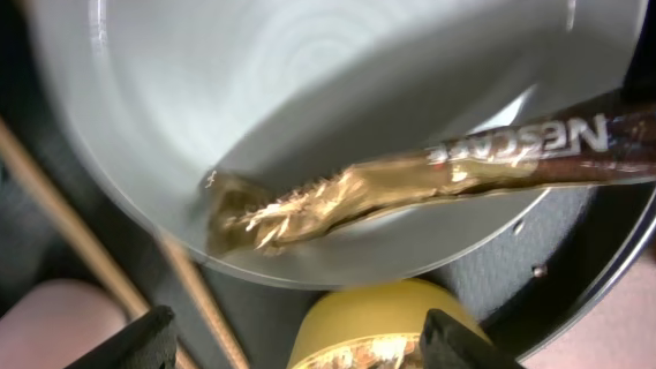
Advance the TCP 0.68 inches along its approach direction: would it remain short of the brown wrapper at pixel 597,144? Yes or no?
yes
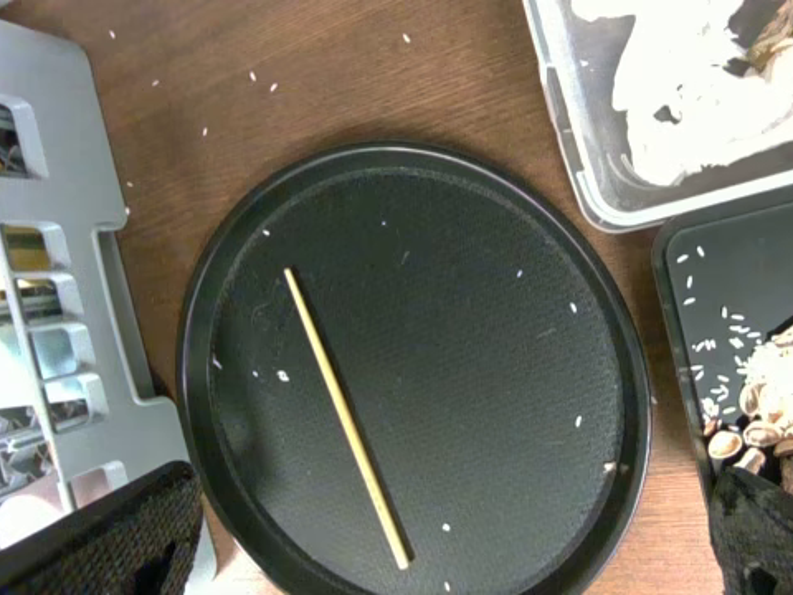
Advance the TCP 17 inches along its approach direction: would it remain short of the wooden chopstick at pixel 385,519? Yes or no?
no
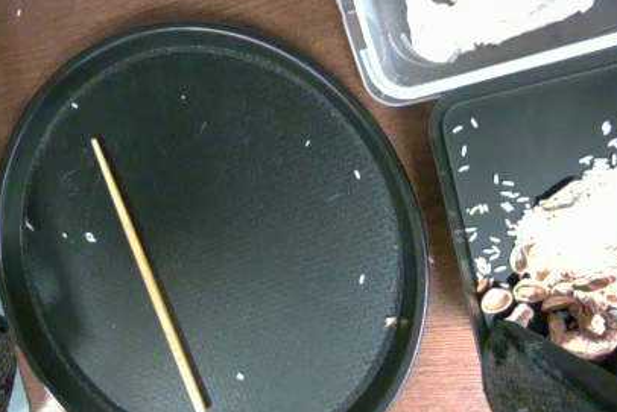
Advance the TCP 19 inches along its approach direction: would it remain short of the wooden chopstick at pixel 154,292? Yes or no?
no
